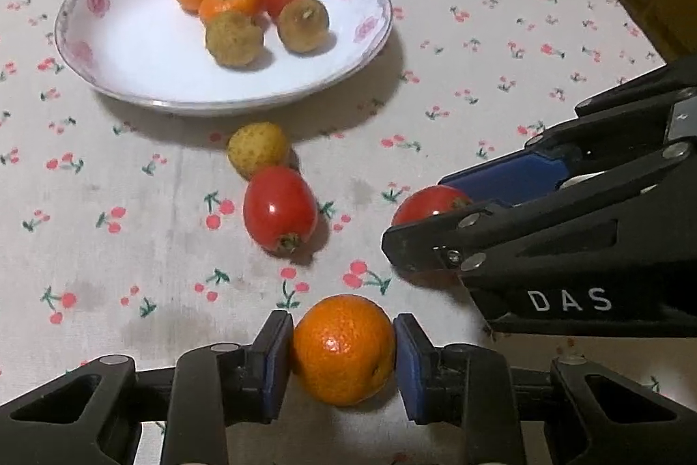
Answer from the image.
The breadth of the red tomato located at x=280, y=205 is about 2.8 cm.
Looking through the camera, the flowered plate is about 26.1 cm away.
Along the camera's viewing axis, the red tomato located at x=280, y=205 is 18.5 cm out.
